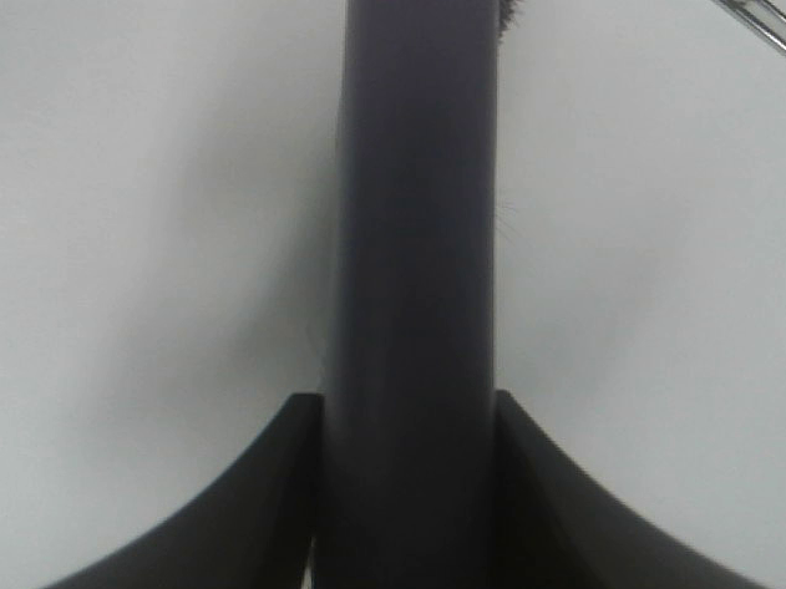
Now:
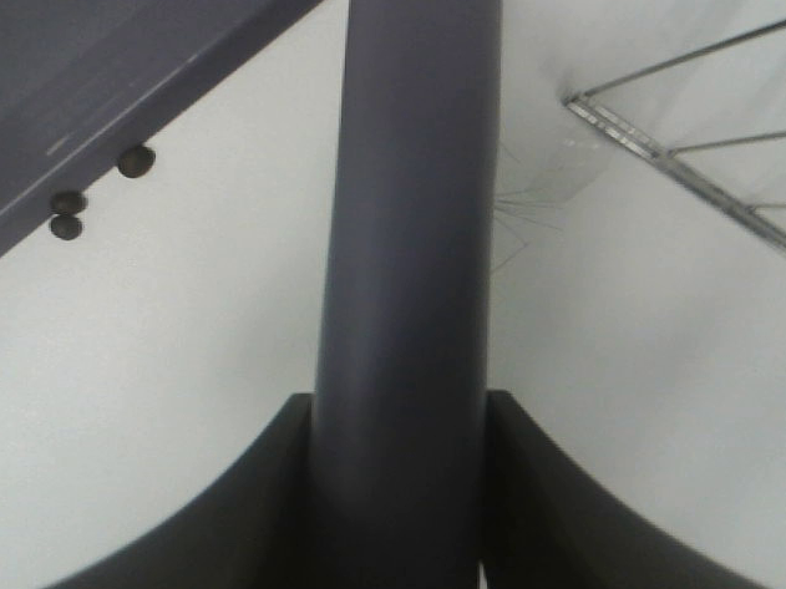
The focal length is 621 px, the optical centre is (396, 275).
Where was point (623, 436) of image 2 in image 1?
[512, 166]
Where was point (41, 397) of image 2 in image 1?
out of view
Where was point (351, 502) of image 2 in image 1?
moved
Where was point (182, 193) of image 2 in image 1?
out of view
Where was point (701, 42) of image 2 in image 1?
out of view
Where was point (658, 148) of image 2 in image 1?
out of view
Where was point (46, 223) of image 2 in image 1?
out of view
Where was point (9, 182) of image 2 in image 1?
out of view
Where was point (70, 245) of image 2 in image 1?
out of view
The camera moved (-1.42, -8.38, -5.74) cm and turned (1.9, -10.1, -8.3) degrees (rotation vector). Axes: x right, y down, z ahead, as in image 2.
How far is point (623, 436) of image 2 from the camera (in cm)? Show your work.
In image 1: (512, 166)
Lens distortion: small
With the camera's turn undone = (512, 166) rotated by (-1.9, 10.1, 8.3) degrees = (643, 209)
Parallax in y = 209 - 436 = -227 px
Pixels from centre = 209 - 275 = -66 px
Depth = (focal length · move down - pixels from centre · move ahead) / parallax = (621 · (-8.38) - (-66) · (-5.74)) / (-227) = (-5203.98 - 378.84) / (-227) = -5582.82 / (-227) = 24.6 cm
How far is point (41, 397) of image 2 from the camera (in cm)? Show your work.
In image 1: out of view, so can't triangulate
Estimated depth ≈ 21.6 cm
